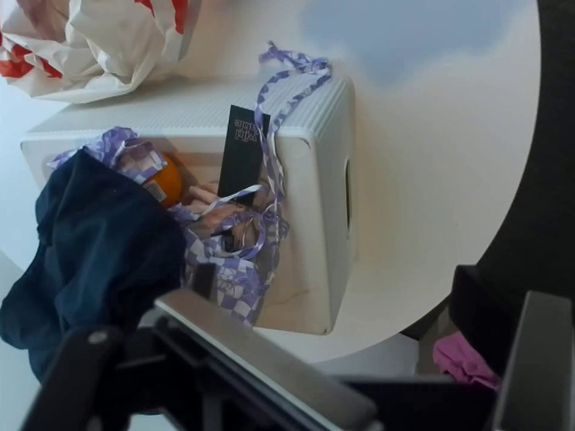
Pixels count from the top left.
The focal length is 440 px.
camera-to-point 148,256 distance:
35.3 cm
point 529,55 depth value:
45.8 cm
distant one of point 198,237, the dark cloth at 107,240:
point 198,237
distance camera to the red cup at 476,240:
not in this picture
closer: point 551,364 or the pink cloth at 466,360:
point 551,364
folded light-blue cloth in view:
no
